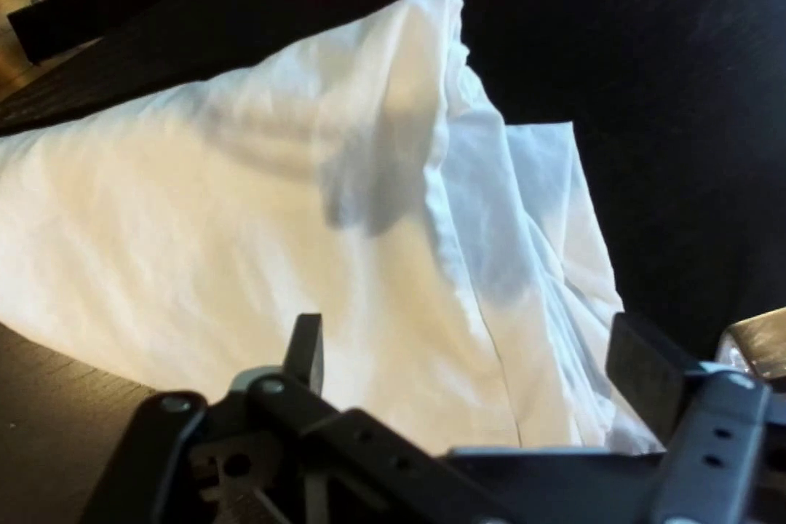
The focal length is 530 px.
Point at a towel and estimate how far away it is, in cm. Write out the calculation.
Location: (227, 240)
Edge pixels: (66, 355), (592, 207)
Apparent size = √((592 - 66)² + (355 - 207)²) = 546 px
Actual size ≈ 28.3 cm
Distance from the camera = focal length · actual size / apparent size = 530 · 28.3 / 546 = 27.5 cm
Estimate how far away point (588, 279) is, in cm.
30.2
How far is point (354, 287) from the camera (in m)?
0.28
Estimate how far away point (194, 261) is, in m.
0.25
